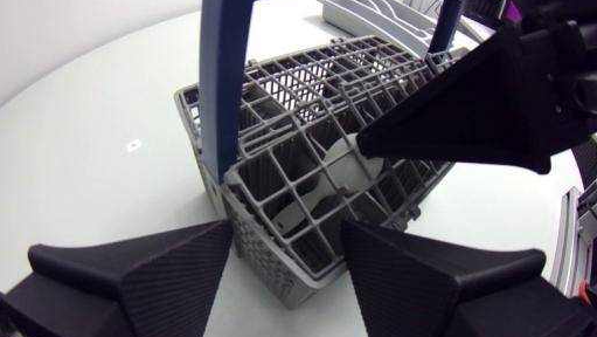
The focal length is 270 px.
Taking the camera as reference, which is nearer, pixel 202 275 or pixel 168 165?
pixel 202 275

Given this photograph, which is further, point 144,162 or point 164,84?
point 164,84

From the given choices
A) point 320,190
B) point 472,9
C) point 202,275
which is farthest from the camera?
point 472,9

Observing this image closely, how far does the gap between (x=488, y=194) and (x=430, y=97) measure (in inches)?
12.19

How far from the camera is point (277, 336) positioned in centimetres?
17.9

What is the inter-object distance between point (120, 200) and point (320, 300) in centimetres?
21.7

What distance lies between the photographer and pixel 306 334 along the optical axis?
0.183m

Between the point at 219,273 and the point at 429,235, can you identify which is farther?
the point at 429,235

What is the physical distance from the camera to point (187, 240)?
0.240 feet

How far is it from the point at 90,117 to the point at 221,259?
0.345 metres

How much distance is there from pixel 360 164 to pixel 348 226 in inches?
1.72

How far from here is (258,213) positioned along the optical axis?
0.412 ft

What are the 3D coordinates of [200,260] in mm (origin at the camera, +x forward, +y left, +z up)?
(81, 33, -31)

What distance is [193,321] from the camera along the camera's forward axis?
0.075m

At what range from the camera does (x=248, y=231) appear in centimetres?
13.4

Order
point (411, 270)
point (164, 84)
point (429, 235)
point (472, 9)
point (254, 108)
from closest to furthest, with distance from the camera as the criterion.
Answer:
point (411, 270) < point (254, 108) < point (429, 235) < point (164, 84) < point (472, 9)

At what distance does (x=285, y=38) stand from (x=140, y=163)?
0.360 m

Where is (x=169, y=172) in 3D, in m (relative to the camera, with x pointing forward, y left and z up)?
(0.258, 0.136, -0.005)

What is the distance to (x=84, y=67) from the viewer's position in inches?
14.42

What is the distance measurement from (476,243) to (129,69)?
0.570 m

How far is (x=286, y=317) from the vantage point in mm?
189

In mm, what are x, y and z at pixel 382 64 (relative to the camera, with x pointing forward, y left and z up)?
(201, -71, 86)

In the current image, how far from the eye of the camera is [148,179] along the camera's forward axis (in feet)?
0.817
